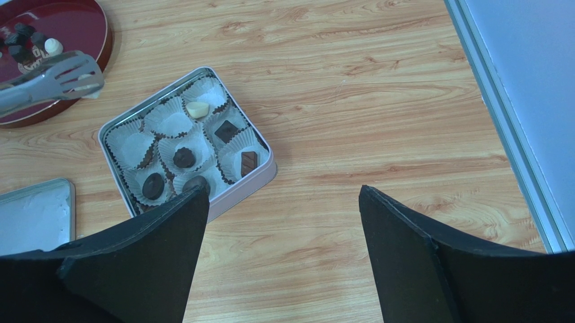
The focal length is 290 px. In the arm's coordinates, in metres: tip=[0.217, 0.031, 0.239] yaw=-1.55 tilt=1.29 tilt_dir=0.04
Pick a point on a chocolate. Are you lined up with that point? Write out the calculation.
Chocolate: at (152, 187)
Where the gripper would land if it went straight down: (303, 247)
Offset right in the image ≈ -0.199 m
Offset up in the image ≈ 0.078 m
Image right, in the arm's axes = (cos(yaw), sin(yaw)) = (cos(-1.55), sin(-1.55)) = (0.021, -1.000)
Image up, in the arm's axes = (-sin(yaw), cos(yaw)) = (1.000, 0.021)
Move = offset right * image right + offset up * image up = -0.199 * (0.021, -1.000) + 0.078 * (1.000, 0.021) = (0.074, 0.201) m
Goal = tip + move = (0.217, 0.031) + (0.074, 0.201) = (0.291, 0.232) m
Length of the move = sqrt(0.074^2 + 0.201^2) = 0.214 m
Lined up (within 0.02 m)? 0.214 >= 0.02, so no
